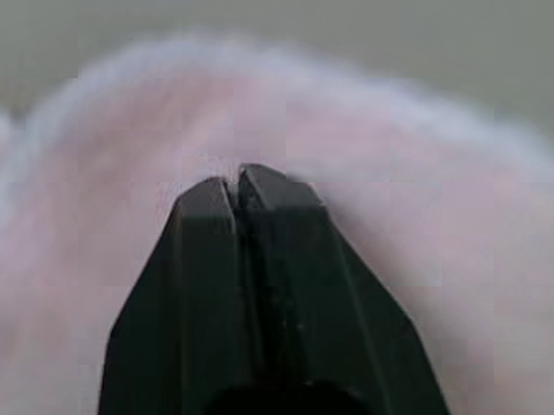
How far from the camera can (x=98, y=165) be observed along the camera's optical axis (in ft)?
0.34

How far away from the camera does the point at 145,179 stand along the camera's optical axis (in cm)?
10.4

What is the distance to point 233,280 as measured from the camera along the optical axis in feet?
0.22

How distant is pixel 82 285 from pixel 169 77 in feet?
0.13

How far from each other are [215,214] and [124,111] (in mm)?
40

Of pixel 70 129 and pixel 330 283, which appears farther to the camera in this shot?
pixel 70 129

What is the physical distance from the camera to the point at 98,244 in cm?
10.2

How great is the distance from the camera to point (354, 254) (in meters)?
0.07

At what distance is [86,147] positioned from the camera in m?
0.10

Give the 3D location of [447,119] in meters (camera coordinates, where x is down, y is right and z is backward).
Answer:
(-0.015, 0.028, -0.113)

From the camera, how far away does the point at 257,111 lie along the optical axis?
0.366ft

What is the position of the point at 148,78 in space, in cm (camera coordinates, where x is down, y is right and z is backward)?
(-2.3, -2.3, -11.3)

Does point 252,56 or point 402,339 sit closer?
point 402,339

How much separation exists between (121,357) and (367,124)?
63 millimetres

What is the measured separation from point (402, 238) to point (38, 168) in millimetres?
60

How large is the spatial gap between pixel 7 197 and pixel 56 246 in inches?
0.51

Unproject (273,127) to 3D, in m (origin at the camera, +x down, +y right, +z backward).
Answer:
(-0.014, -0.001, -0.110)

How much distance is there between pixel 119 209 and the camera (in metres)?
0.10

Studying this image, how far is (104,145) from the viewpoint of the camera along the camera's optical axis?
0.10 meters
